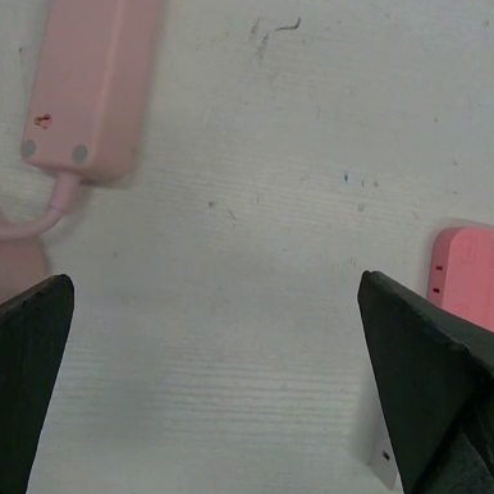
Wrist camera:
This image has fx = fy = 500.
Prompt: If the pink power strip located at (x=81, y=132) must leave the photo by the nearest side, which way does it travel, right or left?
Response: left

Prompt: If the pink adapter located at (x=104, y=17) were dragged vertically to the bottom of the photo, would the bottom-right quarter contain it?
Response: no

Prompt: If the gripper sweeps from the far right of the camera view to the far left, does it pass the pink power strip after or before passing its current position?
Response: after

Prompt: Would a small rightward shift of the gripper, as seen by the wrist camera, take it away from or toward the pink adapter?
Response: away from

